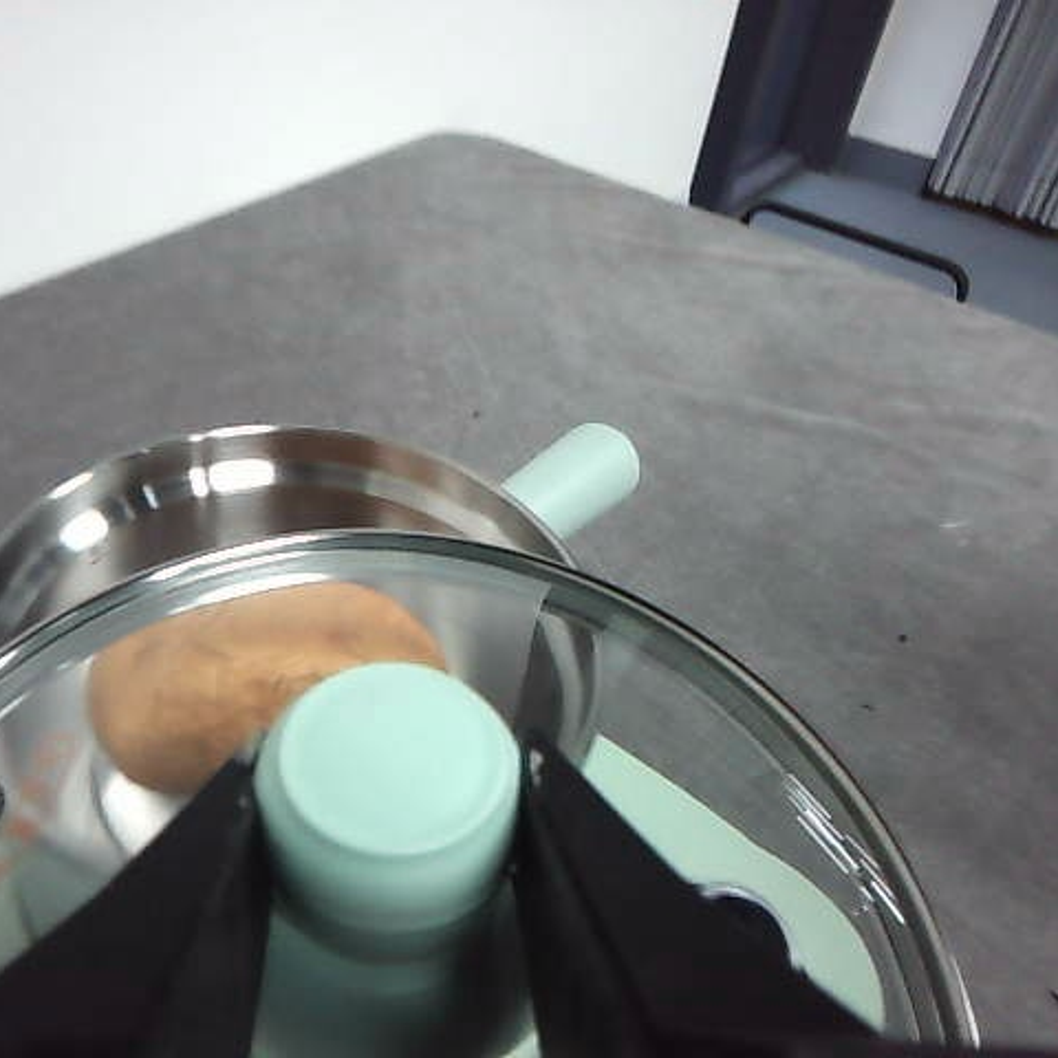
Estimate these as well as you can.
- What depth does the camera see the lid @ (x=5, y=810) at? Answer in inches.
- 6.7 inches
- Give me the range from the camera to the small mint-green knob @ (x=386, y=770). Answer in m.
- 0.108 metres
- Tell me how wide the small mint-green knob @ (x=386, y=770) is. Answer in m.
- 0.026 metres
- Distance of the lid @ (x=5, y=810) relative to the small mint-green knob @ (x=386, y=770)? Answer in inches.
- 3.6 inches
